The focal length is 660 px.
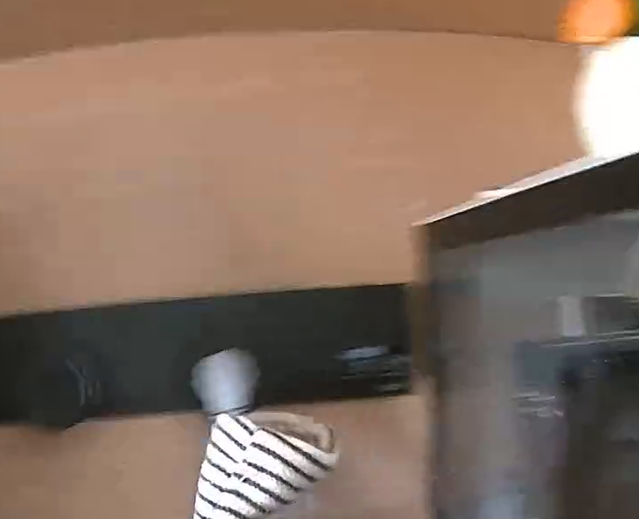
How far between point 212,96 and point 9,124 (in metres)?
0.16

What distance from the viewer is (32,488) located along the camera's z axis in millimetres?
411

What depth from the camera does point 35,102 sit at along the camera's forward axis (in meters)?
0.47

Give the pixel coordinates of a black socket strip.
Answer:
(113,372)

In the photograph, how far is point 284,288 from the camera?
0.48 meters

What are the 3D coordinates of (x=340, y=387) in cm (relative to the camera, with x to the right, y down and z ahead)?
(1.5, 9.1, 46.7)

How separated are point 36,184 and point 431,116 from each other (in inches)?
12.15

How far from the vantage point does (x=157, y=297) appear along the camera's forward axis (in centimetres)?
45.9

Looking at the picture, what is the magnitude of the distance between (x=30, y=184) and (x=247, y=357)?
208mm

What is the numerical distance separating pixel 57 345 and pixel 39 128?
171 mm

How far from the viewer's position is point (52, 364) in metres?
0.43

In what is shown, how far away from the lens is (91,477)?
41.9 cm

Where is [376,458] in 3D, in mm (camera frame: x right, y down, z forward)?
(44, 143, 464)

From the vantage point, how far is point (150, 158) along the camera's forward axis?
18.80 inches

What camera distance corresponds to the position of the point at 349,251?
489 millimetres
